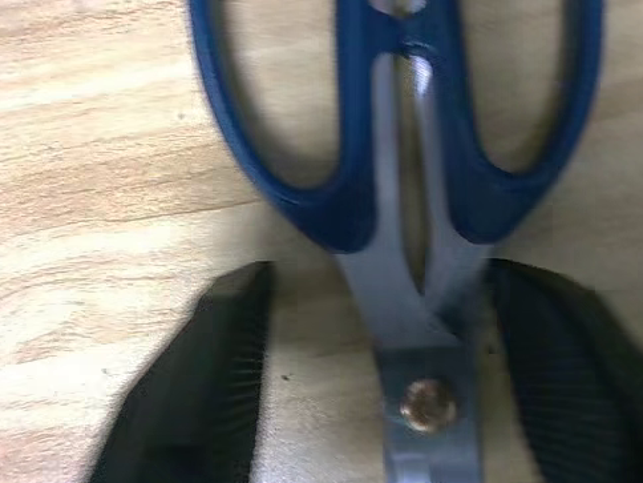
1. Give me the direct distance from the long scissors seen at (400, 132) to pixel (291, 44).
28 millimeters
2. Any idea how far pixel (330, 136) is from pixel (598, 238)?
55 millimeters
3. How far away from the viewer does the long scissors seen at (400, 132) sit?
97 millimeters
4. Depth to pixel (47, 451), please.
110 millimeters
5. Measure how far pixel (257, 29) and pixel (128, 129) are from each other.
33 millimeters
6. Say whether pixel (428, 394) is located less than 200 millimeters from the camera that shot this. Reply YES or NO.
YES
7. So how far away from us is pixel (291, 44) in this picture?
103 millimeters
